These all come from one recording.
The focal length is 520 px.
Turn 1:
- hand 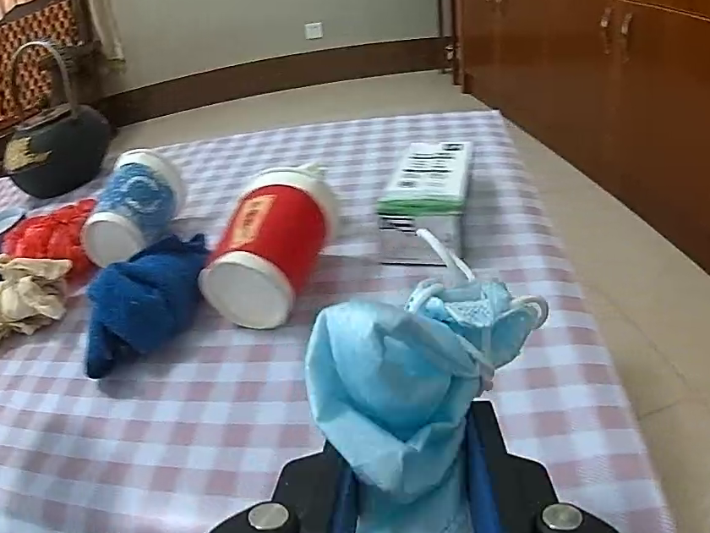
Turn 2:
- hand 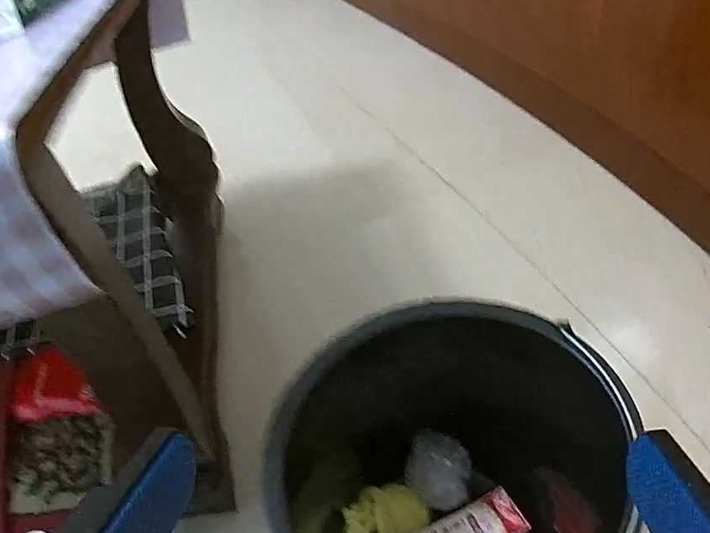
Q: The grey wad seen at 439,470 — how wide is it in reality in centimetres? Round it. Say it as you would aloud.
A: Six centimetres
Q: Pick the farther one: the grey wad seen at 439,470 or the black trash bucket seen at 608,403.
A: The grey wad
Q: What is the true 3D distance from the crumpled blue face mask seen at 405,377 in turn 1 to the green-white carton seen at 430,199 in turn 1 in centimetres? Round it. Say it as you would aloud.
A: Twenty-three centimetres
